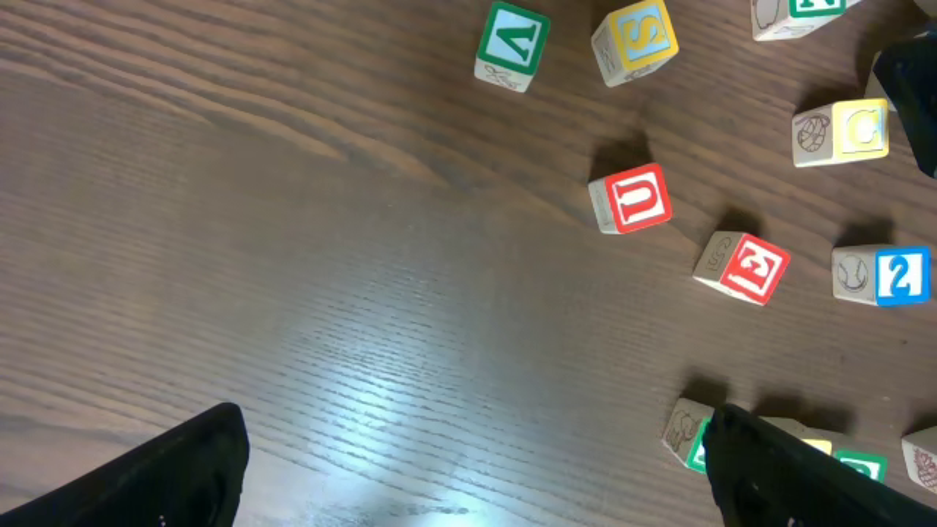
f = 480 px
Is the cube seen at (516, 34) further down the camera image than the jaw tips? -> No.
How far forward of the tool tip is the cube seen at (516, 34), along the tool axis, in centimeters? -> It's 18.7 cm.
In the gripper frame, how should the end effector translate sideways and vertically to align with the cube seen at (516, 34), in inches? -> You'd move 0.9 in right and 2.8 in up.
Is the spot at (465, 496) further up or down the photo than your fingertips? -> The spot at (465, 496) is further down in the photo.
